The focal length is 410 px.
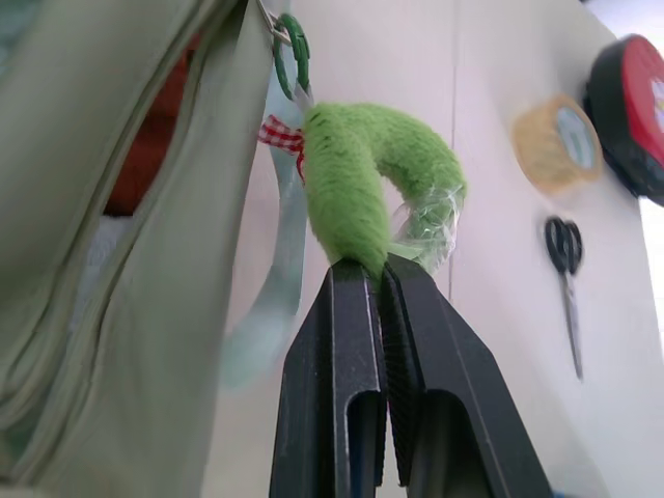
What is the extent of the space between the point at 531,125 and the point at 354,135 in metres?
0.415

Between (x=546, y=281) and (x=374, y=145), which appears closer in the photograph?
(x=374, y=145)

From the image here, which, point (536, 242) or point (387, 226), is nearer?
point (387, 226)

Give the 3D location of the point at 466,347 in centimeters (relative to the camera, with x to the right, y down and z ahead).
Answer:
(2.2, 1.6, 6.4)

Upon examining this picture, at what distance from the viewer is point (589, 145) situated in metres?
0.455

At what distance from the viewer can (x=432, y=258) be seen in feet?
0.334

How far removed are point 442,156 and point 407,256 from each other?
0.107ft

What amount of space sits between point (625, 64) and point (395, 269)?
0.603 meters

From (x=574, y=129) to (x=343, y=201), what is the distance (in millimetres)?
463

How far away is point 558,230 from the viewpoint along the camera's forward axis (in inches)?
17.28

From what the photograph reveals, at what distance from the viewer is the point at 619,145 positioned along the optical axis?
0.514 meters

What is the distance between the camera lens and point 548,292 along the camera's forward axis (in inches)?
16.26

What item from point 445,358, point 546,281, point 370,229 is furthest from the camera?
point 546,281

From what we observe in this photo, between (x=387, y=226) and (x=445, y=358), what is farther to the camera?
(x=387, y=226)

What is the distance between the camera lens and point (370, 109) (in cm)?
10.9

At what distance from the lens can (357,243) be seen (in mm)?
86

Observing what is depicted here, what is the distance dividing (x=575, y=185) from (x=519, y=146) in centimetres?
7.2

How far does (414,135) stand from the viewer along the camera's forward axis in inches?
4.30

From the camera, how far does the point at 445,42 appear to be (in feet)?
1.411

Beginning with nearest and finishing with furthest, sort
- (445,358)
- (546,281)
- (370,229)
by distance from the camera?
1. (445,358)
2. (370,229)
3. (546,281)

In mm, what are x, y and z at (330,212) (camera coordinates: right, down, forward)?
(1, -8, 89)

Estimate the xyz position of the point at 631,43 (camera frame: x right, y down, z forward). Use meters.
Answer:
(0.397, -0.268, 0.533)
